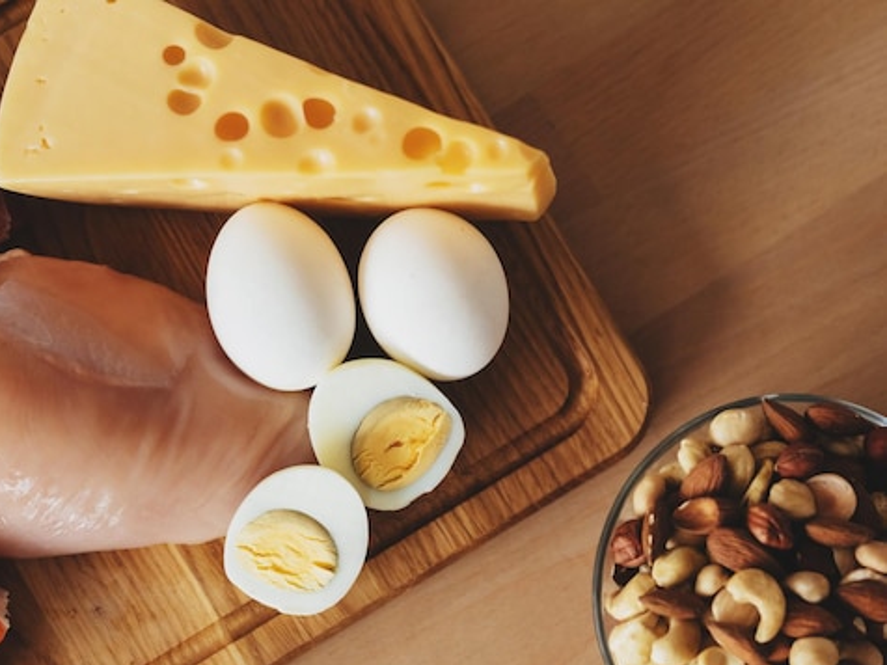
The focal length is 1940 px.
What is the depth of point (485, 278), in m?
0.590
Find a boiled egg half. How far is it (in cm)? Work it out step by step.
Location: (384, 431)
Edge pixels: (319, 382), (444, 475)
Size in pixels = √((444 − 319)² + (475 − 382)²) = 156 px
Real size ≈ 4.8 cm
Depth = focal length × real size ÷ size in pixels = 1940 × 4.8 ÷ 156 = 59.7 cm
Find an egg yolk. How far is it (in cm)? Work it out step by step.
Location: (287, 550)
Edge pixels: (239, 531), (334, 567)
Size in pixels = √((334 − 239)² + (567 − 531)²) = 102 px
Real size ≈ 3.1 cm
Depth = focal length × real size ÷ size in pixels = 1940 × 3.1 ÷ 102 = 59.0 cm
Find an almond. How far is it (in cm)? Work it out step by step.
Location: (738, 550)
Edge pixels: (705, 539), (781, 569)
Size in pixels = √((781 − 705)² + (569 − 539)²) = 82 px
Real size ≈ 2.3 cm
Depth = focal length × real size ÷ size in pixels = 1940 × 2.3 ÷ 82 = 54.4 cm
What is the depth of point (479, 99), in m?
0.648
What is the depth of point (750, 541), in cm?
55.1
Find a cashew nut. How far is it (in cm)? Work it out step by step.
Location: (761, 600)
Edge pixels: (744, 570), (776, 636)
Size in pixels = √((776 − 744)² + (636 − 570)²) = 73 px
Real size ≈ 2.0 cm
Depth = focal length × real size ÷ size in pixels = 1940 × 2.0 ÷ 73 = 53.2 cm
